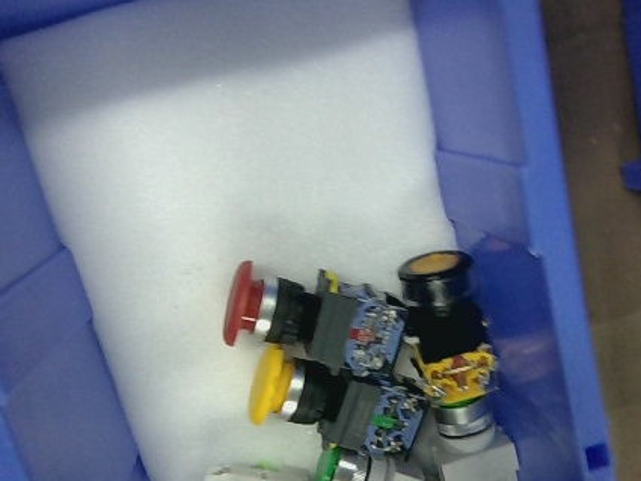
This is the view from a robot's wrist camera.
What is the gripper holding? No gripper is visible in the photo, and nothing can be seen being held.
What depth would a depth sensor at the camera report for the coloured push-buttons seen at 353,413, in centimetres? 30.2 centimeters from the camera.
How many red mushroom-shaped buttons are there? There is one red mushroom-shaped button.
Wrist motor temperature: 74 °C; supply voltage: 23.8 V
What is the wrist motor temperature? 74 °C
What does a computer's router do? Forwards data between networks
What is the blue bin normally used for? It is normally used for storing or carrying parts.
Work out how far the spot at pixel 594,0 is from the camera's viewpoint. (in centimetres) That's 34.6 centimeters.
